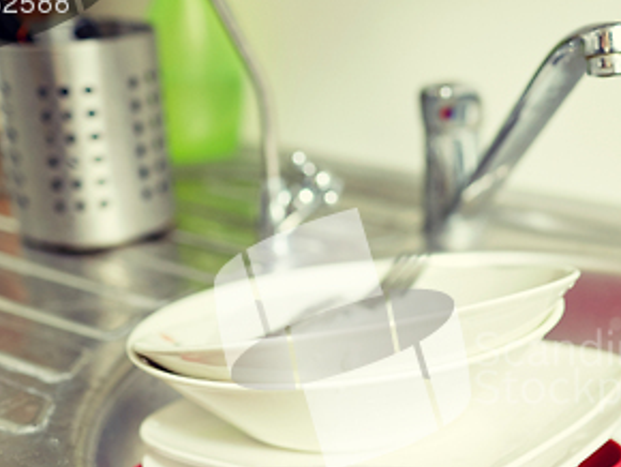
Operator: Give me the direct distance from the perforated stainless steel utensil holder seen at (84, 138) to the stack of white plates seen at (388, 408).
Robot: approx 38.2 centimeters
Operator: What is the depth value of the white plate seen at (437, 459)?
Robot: Roughly 54.4 centimeters from the viewpoint.
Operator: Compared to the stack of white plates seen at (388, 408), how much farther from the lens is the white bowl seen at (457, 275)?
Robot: Something like 10.8 centimeters.
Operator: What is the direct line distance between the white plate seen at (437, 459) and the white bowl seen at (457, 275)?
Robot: Approximately 13.5 centimeters.
